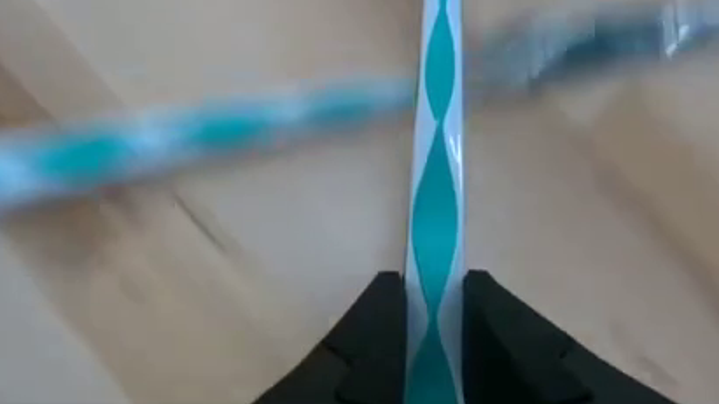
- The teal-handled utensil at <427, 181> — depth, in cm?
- Looks like 10.7 centimetres.
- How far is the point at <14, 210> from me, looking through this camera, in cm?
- 14.4 centimetres or so.
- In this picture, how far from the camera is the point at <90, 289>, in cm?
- The camera is 14.0 centimetres from the point at <90, 289>.
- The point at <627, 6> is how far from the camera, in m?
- It's 0.158 metres away.
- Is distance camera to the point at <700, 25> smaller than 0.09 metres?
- No.
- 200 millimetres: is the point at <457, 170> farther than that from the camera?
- No.
